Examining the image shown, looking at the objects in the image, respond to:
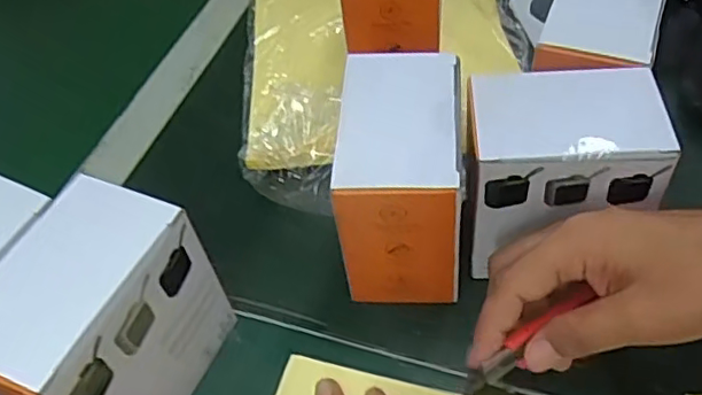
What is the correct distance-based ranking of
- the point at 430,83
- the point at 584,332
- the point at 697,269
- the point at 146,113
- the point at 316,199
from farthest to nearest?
the point at 146,113 > the point at 316,199 > the point at 430,83 > the point at 584,332 > the point at 697,269

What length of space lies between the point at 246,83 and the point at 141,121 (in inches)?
3.27

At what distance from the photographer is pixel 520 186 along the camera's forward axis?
330 millimetres

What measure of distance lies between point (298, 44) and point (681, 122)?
29.5cm

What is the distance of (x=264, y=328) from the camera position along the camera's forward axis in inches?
15.80

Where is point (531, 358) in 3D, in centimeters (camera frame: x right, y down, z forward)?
(8.7, 7.7, 31.8)

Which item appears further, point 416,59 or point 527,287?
point 416,59

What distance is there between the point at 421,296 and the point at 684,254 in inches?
6.19

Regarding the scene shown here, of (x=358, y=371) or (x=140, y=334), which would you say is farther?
(x=358, y=371)

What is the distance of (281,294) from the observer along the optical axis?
0.448 meters

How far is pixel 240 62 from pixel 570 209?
29.6cm

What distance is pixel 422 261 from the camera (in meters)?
0.360

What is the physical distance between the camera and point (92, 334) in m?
0.290

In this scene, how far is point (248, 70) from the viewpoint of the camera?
0.524 metres

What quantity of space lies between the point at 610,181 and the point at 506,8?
0.256 meters

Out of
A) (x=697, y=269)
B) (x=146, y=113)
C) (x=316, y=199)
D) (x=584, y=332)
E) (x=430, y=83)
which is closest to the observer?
(x=697, y=269)

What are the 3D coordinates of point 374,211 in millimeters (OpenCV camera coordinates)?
(12, 7, 327)

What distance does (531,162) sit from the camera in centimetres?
31.6

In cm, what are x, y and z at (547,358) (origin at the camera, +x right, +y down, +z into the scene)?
(9.4, 7.7, 31.6)

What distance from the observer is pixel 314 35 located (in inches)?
21.18

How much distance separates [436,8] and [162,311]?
232mm

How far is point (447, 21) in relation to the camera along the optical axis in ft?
1.656

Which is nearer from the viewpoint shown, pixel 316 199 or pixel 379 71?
pixel 379 71
